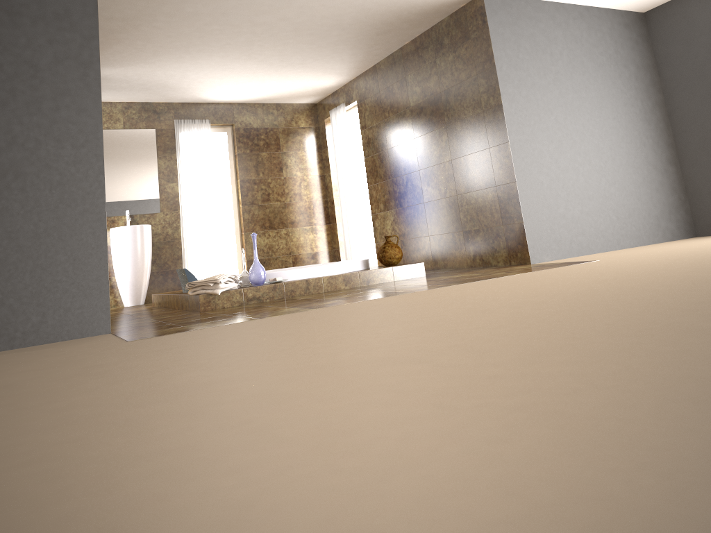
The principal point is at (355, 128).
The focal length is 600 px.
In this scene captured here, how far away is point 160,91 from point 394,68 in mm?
2891

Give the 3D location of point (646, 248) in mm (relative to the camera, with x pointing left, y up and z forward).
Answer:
(-2555, -1058, 5276)

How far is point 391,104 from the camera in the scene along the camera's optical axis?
7.06m

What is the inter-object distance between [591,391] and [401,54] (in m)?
5.94

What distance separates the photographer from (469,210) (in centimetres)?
583

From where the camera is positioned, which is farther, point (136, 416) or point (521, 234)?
point (521, 234)

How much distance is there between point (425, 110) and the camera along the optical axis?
6441 millimetres

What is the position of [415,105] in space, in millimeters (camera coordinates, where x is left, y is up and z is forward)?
(-662, 258, 6614)

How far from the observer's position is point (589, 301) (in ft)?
7.34

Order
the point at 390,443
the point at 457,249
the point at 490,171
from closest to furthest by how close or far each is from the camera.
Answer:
the point at 390,443, the point at 490,171, the point at 457,249

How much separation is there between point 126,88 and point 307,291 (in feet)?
12.2

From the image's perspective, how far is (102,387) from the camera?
1714mm

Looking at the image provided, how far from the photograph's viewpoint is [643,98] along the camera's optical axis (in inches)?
251

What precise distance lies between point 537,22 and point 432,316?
4195 mm

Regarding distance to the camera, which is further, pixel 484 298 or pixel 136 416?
pixel 484 298

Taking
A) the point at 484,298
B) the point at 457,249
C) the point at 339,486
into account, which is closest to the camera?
the point at 339,486

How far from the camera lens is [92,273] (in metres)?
3.55

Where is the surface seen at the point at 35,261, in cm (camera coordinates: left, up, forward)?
(183, -76, 343)

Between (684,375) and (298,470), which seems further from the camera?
(684,375)

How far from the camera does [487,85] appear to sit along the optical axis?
5.58 meters

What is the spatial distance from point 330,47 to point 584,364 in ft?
18.2

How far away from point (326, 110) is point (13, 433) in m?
7.37

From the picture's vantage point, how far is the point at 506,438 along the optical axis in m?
0.86
